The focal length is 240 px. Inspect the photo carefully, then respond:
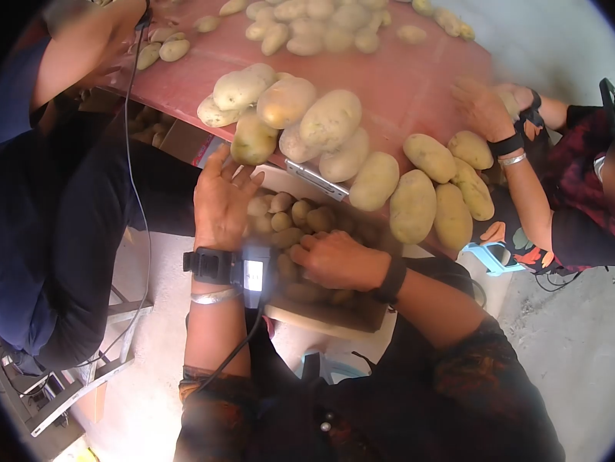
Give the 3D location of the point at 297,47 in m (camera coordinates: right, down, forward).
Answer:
(-0.024, -0.348, 0.350)

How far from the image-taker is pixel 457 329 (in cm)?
24.1

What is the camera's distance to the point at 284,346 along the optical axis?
0.693 meters

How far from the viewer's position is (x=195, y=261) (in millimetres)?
225

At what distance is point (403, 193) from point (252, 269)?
216mm

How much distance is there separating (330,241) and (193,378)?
248 millimetres

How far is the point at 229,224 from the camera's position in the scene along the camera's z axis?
0.243m

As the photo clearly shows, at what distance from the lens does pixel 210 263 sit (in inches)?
8.80

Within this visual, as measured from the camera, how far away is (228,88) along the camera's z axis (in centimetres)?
25.7

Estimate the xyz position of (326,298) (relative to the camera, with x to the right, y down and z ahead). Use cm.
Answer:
(4.7, 17.2, 58.3)

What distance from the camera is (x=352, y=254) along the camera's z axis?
28.7cm

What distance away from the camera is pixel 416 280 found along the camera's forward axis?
263 mm

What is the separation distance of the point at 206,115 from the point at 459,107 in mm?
399

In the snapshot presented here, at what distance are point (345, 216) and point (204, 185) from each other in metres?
0.468

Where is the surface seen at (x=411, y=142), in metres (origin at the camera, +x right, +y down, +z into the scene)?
(0.156, -0.136, 0.318)

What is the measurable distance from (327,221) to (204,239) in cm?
36.8

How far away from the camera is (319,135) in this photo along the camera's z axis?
10.27 inches
